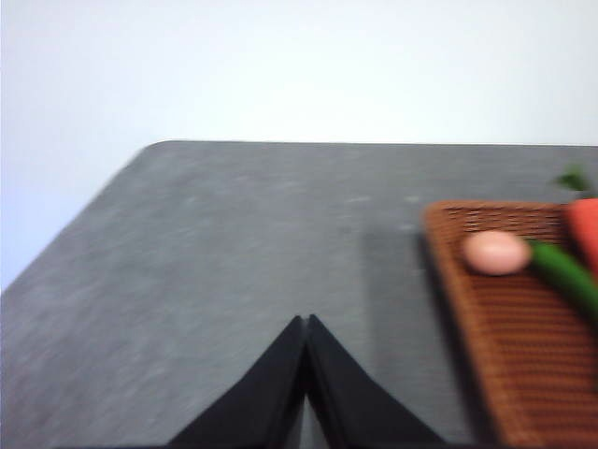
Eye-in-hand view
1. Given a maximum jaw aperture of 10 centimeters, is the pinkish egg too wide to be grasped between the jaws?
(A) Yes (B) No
(B)
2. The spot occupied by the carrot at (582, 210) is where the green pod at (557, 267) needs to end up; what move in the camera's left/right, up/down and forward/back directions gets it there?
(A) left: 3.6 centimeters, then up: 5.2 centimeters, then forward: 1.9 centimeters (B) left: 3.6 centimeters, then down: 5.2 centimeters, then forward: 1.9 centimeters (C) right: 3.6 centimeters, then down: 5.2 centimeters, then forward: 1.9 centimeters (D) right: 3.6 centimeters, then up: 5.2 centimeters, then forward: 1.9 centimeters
(D)
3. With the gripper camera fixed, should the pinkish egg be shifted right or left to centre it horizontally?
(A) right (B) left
(B)
